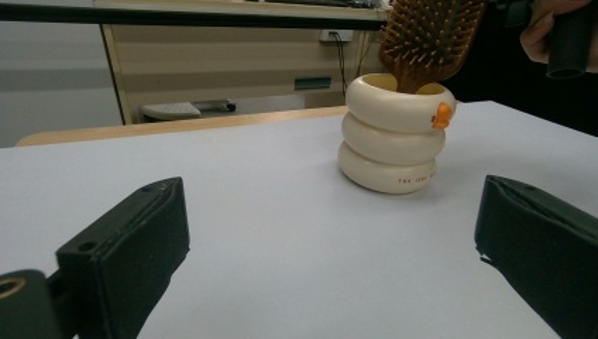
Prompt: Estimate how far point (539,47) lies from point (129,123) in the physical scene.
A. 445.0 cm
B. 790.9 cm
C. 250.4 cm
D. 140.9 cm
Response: D. 140.9 cm

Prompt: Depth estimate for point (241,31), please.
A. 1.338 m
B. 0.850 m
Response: A. 1.338 m

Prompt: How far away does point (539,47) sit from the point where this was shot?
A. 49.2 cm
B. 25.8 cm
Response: B. 25.8 cm

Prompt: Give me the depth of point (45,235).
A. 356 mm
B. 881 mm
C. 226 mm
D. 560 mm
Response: C. 226 mm

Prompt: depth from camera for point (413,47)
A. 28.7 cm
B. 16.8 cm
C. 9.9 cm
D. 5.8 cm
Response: A. 28.7 cm

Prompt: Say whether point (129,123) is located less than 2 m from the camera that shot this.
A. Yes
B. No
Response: A. Yes

